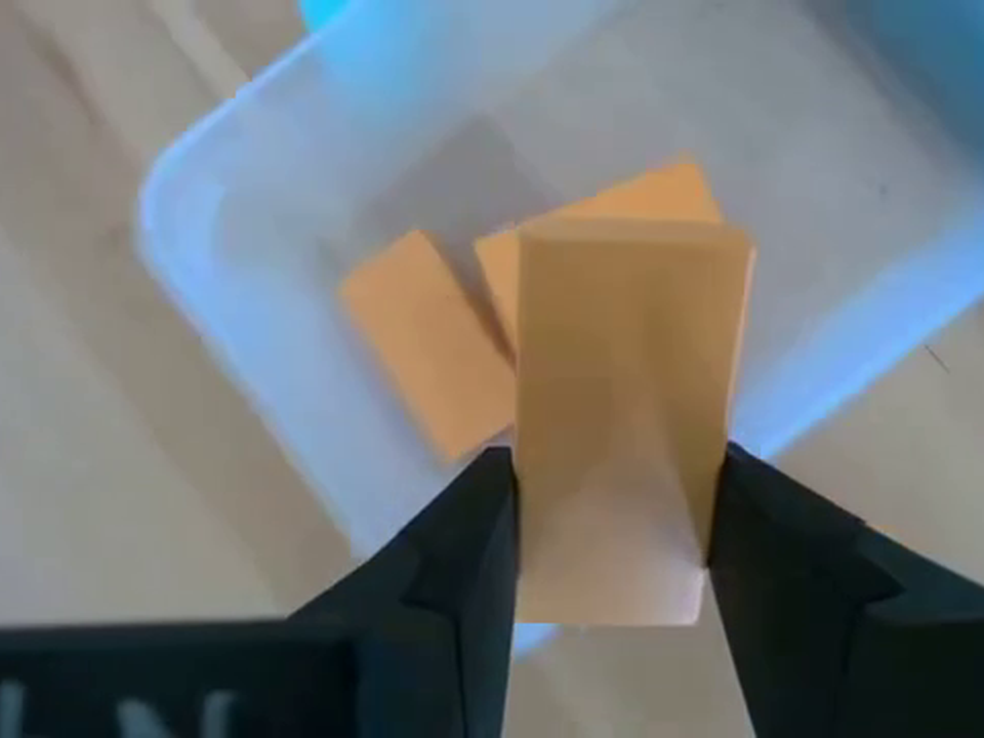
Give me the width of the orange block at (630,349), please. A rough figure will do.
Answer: around 3 centimetres
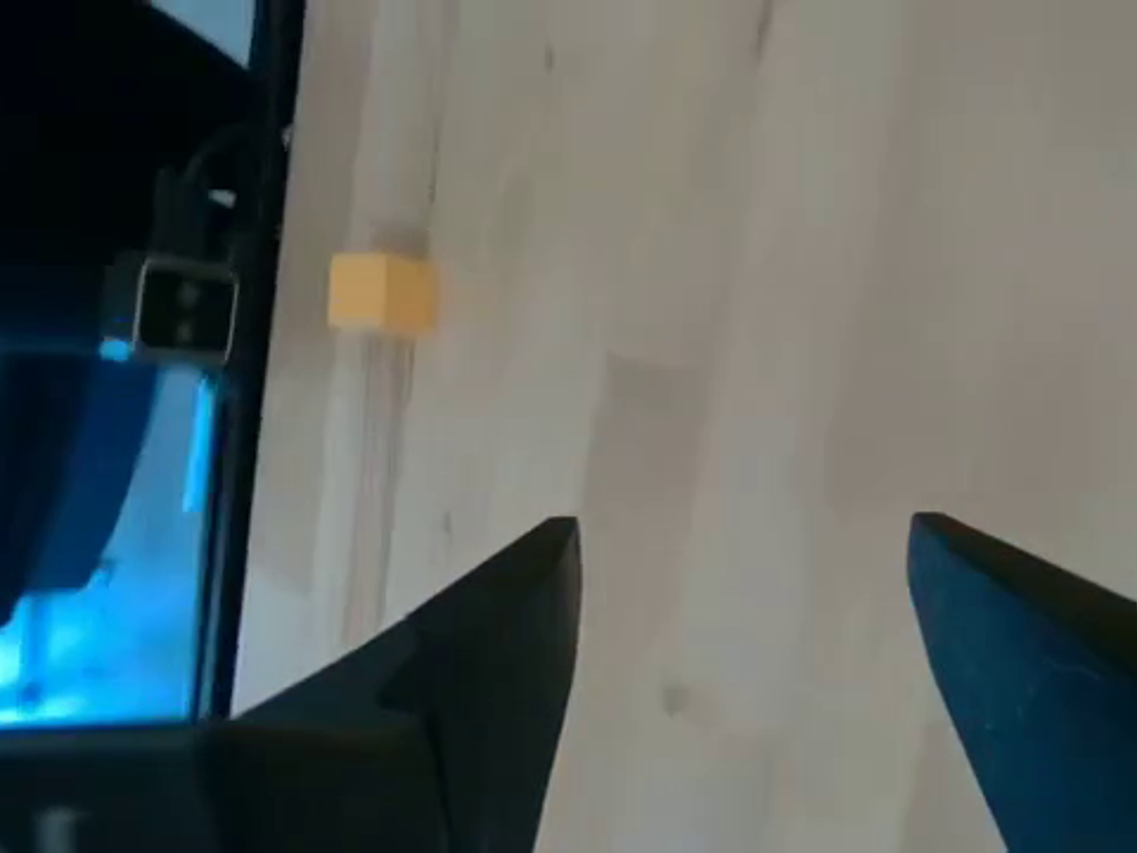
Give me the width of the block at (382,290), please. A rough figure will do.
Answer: around 4 centimetres
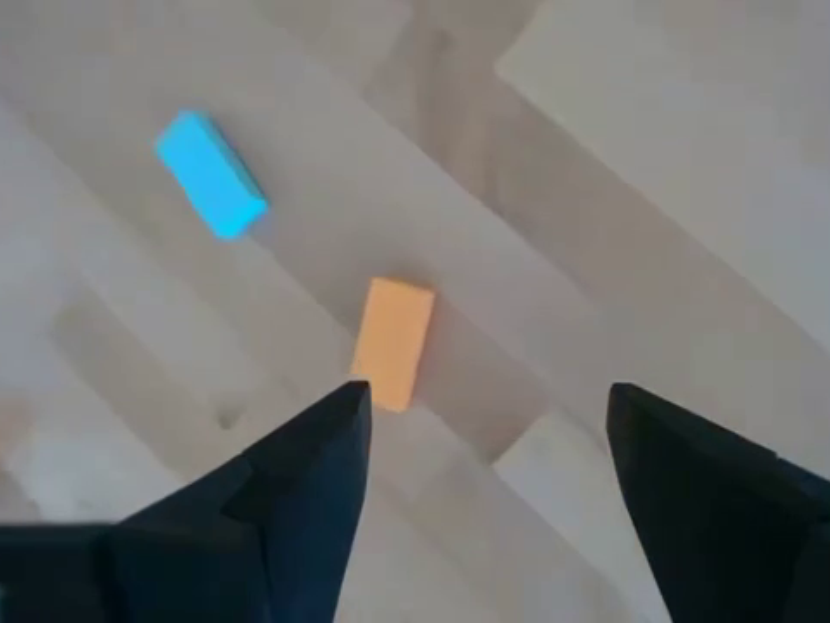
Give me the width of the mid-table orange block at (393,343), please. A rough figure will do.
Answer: around 3 centimetres
